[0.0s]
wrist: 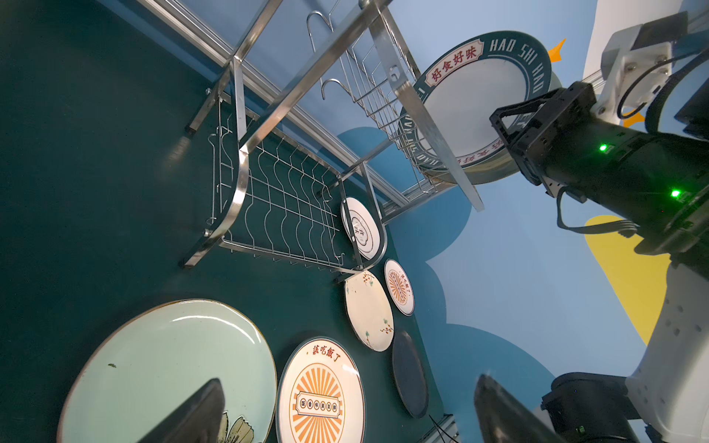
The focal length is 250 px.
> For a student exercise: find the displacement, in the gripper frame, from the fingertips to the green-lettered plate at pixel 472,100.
Travel 187 mm right, 93 mm up and 365 mm forward.
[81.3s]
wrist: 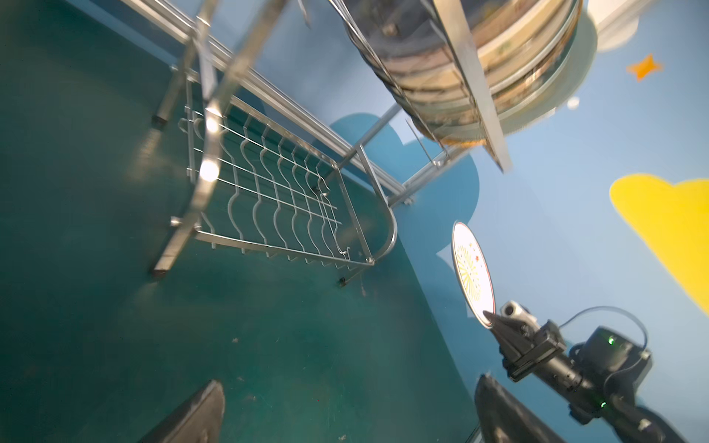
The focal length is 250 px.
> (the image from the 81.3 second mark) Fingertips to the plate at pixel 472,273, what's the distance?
Around 402 mm, I'd say.
